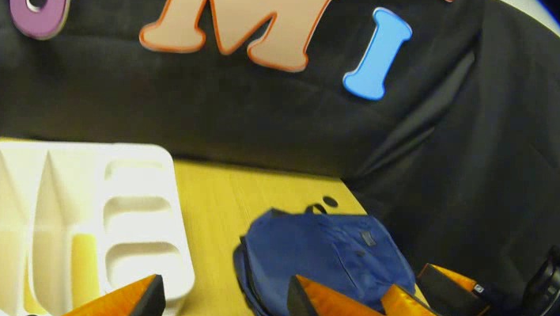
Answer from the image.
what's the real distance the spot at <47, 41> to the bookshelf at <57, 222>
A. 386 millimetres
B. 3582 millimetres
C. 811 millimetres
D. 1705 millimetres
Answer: A. 386 millimetres
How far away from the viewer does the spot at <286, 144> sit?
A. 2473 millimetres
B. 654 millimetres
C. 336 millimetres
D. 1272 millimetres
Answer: B. 654 millimetres
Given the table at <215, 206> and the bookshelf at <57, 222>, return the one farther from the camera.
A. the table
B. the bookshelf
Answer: A. the table
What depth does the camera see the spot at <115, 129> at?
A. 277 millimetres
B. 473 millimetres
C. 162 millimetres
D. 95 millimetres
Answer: B. 473 millimetres
